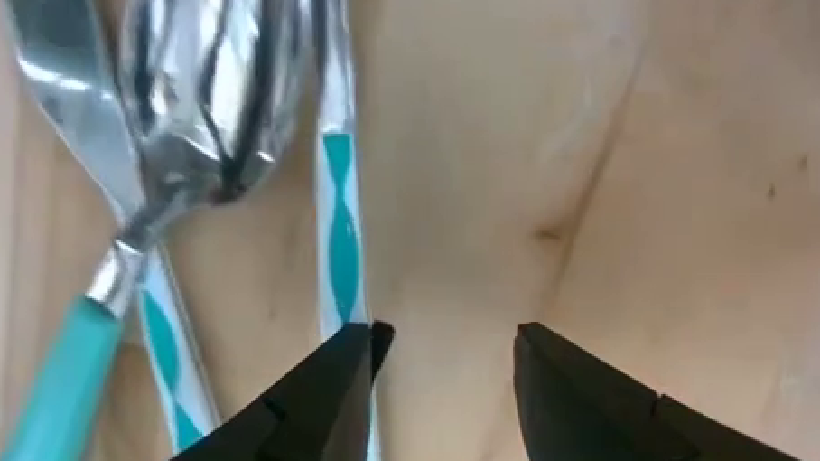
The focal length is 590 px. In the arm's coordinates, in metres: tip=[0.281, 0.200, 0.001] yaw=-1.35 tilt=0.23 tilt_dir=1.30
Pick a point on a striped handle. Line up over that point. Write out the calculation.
Striped handle: pixel (344, 239)
Spot straight below the gripper: (466, 333)
Offset right in the image: about -0.024 m
Offset up in the image: about 0.019 m
Image right, in the arm's axes = (cos(yaw), sin(yaw)) = (cos(-1.35), sin(-1.35)) = (0.219, -0.976)
Image up, in the arm's axes = (-sin(yaw), cos(yaw)) = (0.976, 0.219)
Move = offset right * image right + offset up * image up = -0.024 * (0.219, -0.976) + 0.019 * (0.976, 0.219) = (0.013, 0.028) m
Goal = tip + move = (0.281, 0.200) + (0.013, 0.028) = (0.294, 0.228) m
Length of the move = sqrt(0.013^2 + 0.028^2) = 0.031 m
Lined up to begin with (within 0.02 m)? 0.031 >= 0.02, so no
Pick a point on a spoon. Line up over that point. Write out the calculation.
Spoon: pixel (195, 58)
Spot straight below the gripper: (466, 333)
Offset right in the image: about -0.049 m
Offset up in the image: about 0.052 m
Image right, in the arm's axes = (cos(yaw), sin(yaw)) = (cos(-1.35), sin(-1.35)) = (0.219, -0.976)
Image up, in the arm's axes = (-sin(yaw), cos(yaw)) = (0.976, 0.219)
Move = offset right * image right + offset up * image up = -0.049 * (0.219, -0.976) + 0.052 * (0.976, 0.219) = (0.040, 0.059) m
Goal = tip + move = (0.281, 0.200) + (0.040, 0.059) = (0.321, 0.259) m
Length of the move = sqrt(0.040^2 + 0.059^2) = 0.071 m
Lined up to begin with (within 0.02 m)? 0.071 >= 0.02, so no
